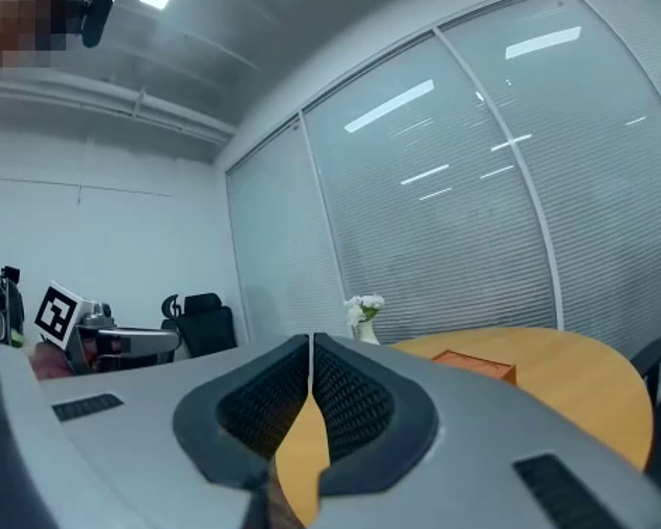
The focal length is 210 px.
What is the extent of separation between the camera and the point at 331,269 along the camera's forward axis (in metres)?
1.369

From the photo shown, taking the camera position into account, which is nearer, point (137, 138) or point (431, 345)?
point (431, 345)

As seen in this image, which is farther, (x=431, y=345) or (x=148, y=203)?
(x=148, y=203)

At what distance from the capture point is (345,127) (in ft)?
3.956

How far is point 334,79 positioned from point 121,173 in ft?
6.582

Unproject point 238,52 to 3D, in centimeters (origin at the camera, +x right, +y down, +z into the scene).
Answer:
(-92.6, -217.1, 141.4)

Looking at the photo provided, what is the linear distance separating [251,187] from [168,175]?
92.8cm

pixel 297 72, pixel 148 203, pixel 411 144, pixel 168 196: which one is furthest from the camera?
pixel 168 196

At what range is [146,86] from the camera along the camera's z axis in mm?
1272

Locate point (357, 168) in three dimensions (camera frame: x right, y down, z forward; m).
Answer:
(0.175, -0.580, 1.202)

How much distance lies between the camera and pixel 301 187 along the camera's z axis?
1.431 meters

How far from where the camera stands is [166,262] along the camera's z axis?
1.565m

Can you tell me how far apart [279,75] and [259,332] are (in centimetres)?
236.4

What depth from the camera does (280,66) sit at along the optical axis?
140.7cm

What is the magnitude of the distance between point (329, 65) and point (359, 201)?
3.630 feet

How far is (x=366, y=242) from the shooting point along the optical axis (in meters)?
1.232

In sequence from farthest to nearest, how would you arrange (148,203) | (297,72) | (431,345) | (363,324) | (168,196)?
(168,196) → (148,203) → (297,72) → (431,345) → (363,324)

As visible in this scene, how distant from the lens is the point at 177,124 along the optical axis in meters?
1.400

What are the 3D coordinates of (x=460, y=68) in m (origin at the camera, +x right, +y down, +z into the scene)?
(0.750, -1.024, 0.772)

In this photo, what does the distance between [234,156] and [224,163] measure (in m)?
0.191

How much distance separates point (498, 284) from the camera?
0.879 m

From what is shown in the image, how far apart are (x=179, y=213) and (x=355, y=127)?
1.755m
